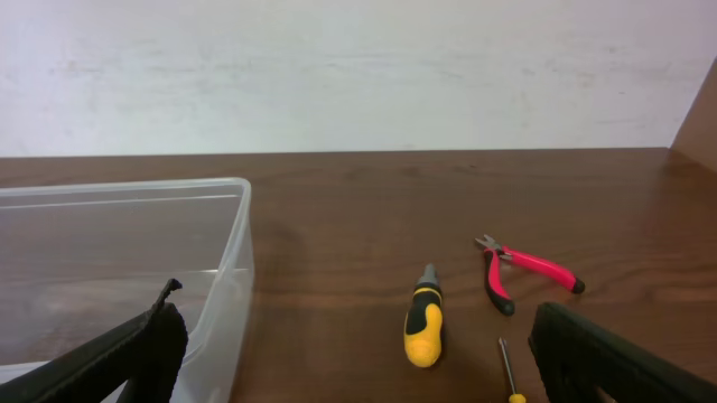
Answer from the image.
ok so pixel (312, 349) and pixel (277, 129), which one is further away from the camera in this shot
=> Pixel (277, 129)
At what distance from the camera does pixel (687, 297) appear?
=> 32.5 cm
From the camera's point of view, is pixel (276, 43) more than 80 cm away? Return a boolean.
=> False
What depth would a depth sensor at the camera report for pixel (573, 140)?
=> 60.9 cm
I want to know how far pixel (438, 88) is from the camera.
=> 56.0 cm
